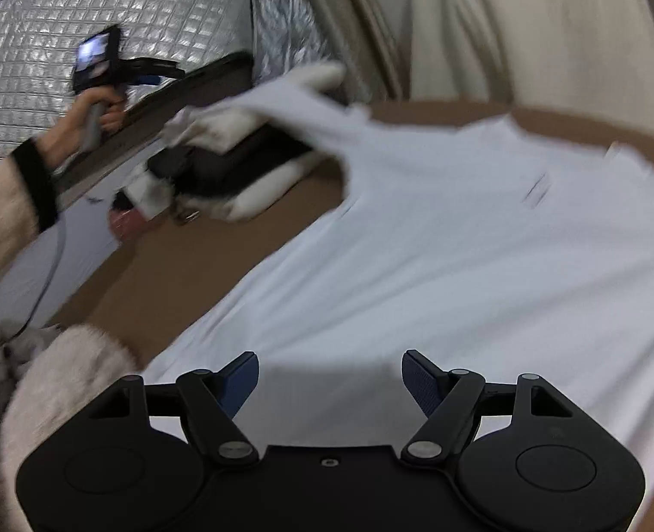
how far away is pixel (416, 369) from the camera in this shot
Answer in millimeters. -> 114 millimetres
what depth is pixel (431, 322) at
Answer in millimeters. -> 218 millimetres
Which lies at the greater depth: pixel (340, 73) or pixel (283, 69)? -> pixel (283, 69)
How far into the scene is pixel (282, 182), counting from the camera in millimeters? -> 520 millimetres
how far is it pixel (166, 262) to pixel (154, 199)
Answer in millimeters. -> 380 millimetres
